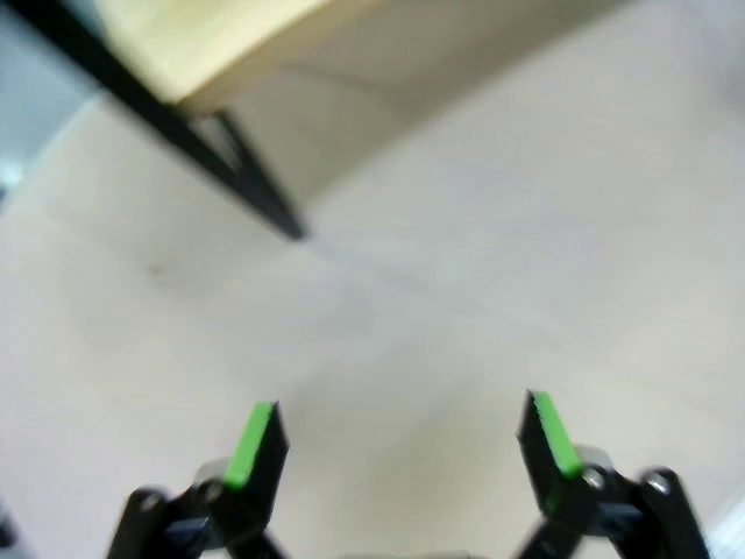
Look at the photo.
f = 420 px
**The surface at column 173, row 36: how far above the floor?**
161 mm

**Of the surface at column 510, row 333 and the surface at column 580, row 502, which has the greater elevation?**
The surface at column 580, row 502

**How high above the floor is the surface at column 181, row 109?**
156 mm

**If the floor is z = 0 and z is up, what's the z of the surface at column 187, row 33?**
160 mm

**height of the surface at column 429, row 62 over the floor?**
0 mm

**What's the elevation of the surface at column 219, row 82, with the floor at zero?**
155 mm

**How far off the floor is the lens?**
250 mm

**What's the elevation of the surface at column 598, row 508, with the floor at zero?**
166 mm

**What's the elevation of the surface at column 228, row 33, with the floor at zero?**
160 mm

